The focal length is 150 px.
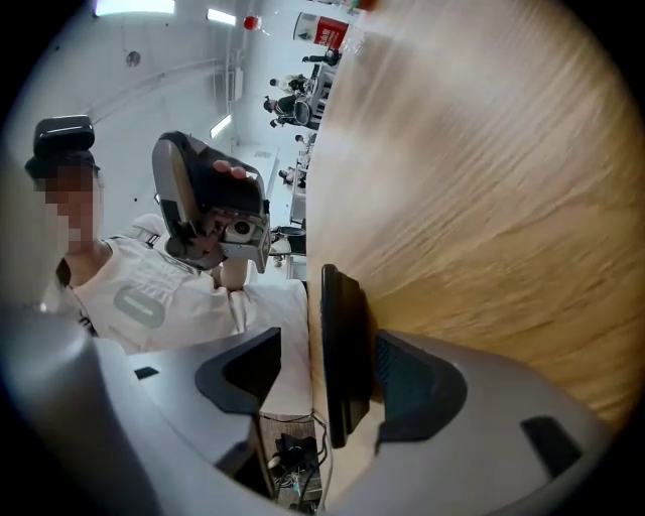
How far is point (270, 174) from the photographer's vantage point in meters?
4.823

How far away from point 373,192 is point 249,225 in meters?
0.141

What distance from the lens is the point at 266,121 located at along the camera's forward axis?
426.8 cm

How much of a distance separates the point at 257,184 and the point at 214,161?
5.1cm

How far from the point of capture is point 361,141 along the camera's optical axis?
0.156 m

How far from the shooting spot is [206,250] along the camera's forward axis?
15.1 cm

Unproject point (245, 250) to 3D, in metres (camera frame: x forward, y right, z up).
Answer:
(0.169, -0.094, 0.008)

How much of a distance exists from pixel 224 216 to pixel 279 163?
647.6cm

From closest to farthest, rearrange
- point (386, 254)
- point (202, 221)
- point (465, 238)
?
point (465, 238)
point (386, 254)
point (202, 221)

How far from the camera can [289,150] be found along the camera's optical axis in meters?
5.383

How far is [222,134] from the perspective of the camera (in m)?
3.797

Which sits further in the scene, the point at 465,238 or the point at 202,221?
the point at 202,221

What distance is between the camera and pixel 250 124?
14.086 ft

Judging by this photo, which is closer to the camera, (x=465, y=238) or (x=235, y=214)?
(x=465, y=238)

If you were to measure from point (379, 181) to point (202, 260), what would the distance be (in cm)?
21.3

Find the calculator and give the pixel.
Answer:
(343,354)

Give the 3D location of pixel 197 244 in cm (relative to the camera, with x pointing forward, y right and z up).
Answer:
(14.3, -14.5, 1.4)

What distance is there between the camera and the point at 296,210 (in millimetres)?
3632
